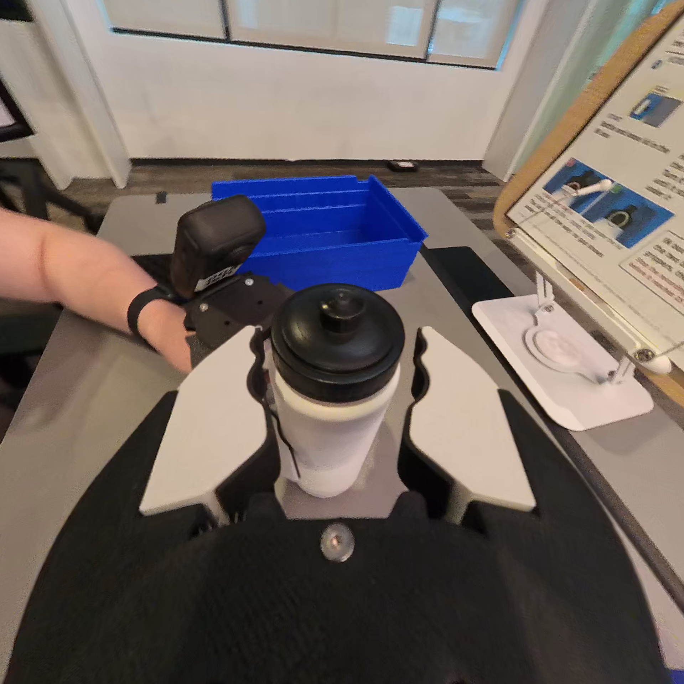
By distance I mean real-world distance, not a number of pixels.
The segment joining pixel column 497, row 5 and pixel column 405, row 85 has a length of 0.84 metres.
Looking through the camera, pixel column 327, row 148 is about 2.59 metres away.
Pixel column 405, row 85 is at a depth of 2.40 metres.
